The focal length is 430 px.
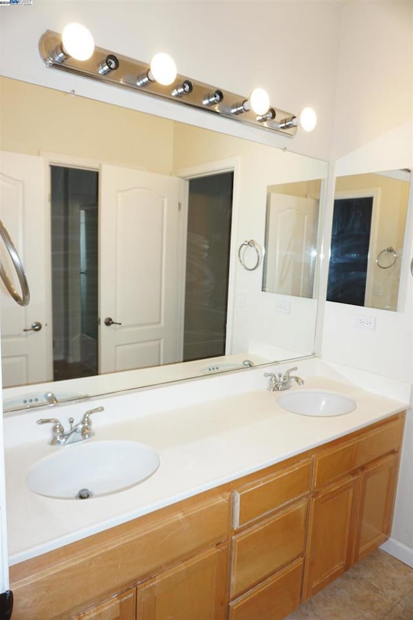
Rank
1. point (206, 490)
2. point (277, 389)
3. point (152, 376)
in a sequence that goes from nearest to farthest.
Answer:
point (206, 490) → point (152, 376) → point (277, 389)

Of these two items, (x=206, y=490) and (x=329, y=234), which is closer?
(x=206, y=490)

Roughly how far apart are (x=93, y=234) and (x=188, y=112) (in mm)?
654

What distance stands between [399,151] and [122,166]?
4.53ft

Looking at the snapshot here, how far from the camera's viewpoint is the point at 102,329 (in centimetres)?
176

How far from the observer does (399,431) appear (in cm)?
213

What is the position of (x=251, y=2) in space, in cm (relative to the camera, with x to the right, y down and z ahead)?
(20, -135, 188)

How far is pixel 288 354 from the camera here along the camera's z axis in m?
2.40

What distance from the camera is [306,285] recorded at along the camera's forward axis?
2.46 metres

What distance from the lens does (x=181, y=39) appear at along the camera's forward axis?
170 centimetres

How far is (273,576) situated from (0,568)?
1.19 meters

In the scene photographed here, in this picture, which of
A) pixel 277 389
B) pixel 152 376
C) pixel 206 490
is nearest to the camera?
pixel 206 490

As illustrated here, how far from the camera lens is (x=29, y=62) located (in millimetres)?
1369

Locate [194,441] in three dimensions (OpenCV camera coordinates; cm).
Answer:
(-4, 48, 156)

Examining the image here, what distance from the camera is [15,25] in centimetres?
132

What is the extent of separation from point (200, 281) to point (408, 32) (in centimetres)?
156

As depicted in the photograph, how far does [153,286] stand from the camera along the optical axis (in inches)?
72.8

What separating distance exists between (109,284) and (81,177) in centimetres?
42

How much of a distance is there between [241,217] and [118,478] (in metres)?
1.31

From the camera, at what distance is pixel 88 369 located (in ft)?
5.57

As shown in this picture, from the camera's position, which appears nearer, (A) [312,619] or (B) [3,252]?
(B) [3,252]

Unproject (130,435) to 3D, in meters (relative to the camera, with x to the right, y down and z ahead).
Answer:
(-0.28, 0.46, 1.57)

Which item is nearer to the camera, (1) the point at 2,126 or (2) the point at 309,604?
(1) the point at 2,126
